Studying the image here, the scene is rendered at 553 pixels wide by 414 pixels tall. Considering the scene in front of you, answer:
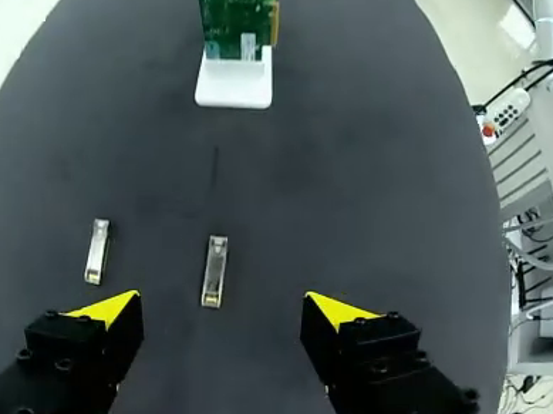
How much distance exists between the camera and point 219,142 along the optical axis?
0.907 ft

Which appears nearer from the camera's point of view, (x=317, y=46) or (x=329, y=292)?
(x=329, y=292)

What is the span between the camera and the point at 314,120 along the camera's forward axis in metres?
0.297

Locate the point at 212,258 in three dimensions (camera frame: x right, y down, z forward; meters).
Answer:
(-0.051, 0.042, 0.235)

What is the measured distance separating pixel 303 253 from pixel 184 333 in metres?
0.117

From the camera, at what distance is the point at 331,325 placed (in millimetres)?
85

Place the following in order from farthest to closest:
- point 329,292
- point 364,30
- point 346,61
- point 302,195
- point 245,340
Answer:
1. point 364,30
2. point 346,61
3. point 302,195
4. point 329,292
5. point 245,340

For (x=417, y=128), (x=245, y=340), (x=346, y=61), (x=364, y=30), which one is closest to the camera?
(x=245, y=340)

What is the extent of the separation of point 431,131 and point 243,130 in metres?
0.218

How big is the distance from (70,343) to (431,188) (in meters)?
0.317

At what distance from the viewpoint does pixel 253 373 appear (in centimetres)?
21.1

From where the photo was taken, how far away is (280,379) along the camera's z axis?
0.212m

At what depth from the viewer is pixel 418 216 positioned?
272mm

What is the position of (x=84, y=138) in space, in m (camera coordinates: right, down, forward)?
(-0.201, -0.071, 0.263)

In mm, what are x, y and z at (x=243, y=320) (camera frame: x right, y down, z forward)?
(-24, 91, 225)

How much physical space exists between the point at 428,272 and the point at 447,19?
8.256 ft

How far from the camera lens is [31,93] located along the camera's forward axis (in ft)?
0.911

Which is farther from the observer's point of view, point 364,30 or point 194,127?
point 364,30

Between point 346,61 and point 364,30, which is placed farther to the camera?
point 364,30

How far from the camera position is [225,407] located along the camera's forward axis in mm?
198

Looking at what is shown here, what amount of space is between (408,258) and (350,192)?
0.083 meters

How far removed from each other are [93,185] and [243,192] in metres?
0.146

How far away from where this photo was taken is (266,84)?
29.9 cm
